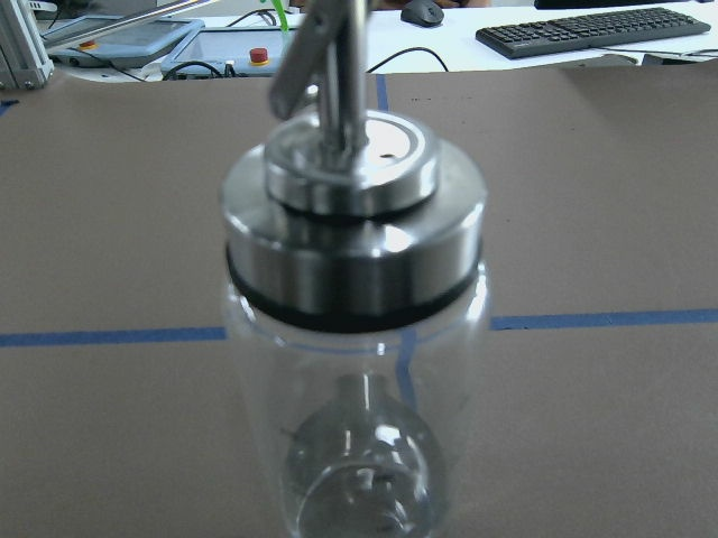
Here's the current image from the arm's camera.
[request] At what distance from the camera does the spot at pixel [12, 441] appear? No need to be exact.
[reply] 0.24 meters.
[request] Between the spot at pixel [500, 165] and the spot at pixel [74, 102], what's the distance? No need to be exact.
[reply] 0.45 meters.
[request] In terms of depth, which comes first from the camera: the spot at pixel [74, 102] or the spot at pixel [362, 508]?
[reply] The spot at pixel [362, 508].
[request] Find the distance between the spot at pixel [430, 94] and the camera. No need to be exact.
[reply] 0.55 meters.
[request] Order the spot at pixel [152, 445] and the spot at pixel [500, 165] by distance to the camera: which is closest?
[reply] The spot at pixel [152, 445].
